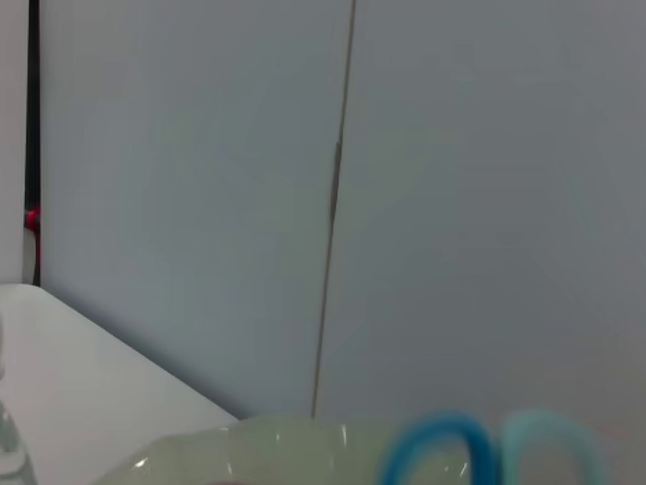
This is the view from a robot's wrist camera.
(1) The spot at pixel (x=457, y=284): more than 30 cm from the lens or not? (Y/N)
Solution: Y
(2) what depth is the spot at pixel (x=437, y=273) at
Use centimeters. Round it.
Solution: 44 cm
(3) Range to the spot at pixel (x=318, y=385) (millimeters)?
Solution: 524 mm
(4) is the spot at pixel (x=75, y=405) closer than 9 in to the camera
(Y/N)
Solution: N
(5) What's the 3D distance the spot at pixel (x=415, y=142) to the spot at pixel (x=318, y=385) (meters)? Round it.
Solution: 0.17 m
